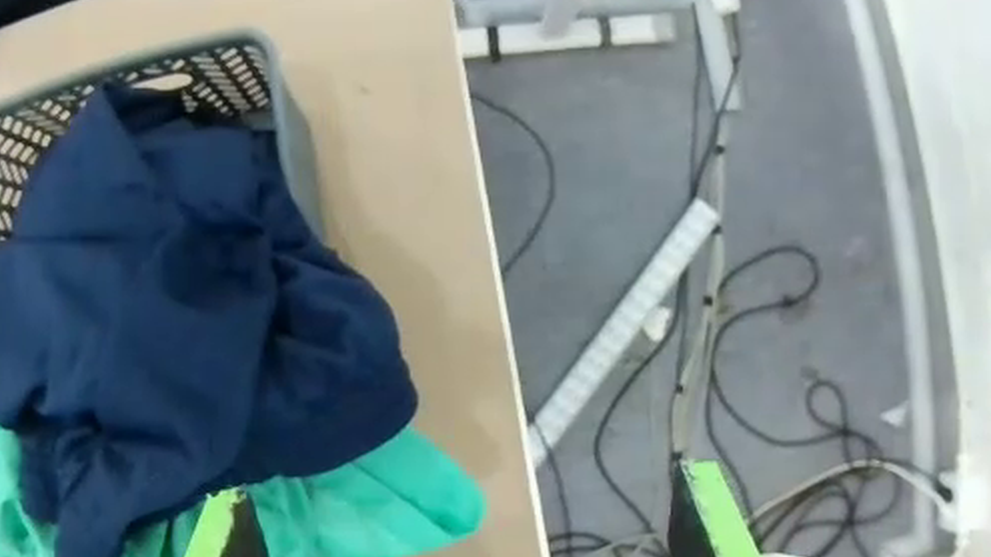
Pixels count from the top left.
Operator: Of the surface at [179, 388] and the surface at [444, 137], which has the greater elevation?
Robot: surface at [179, 388]
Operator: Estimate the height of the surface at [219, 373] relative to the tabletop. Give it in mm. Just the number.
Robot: 225
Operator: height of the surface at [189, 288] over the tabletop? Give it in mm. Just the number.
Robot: 215
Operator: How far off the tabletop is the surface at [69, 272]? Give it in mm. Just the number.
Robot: 218
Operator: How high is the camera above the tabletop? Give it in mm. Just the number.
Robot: 514
